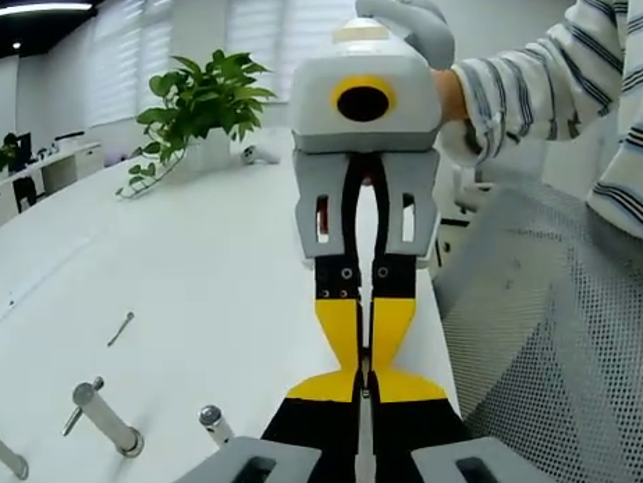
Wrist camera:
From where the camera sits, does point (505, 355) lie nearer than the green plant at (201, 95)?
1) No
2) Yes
2
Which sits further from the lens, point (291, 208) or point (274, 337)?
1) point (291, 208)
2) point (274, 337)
1
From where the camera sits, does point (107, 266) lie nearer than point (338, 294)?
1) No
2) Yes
1
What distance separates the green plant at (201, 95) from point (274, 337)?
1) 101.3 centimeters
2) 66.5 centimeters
2
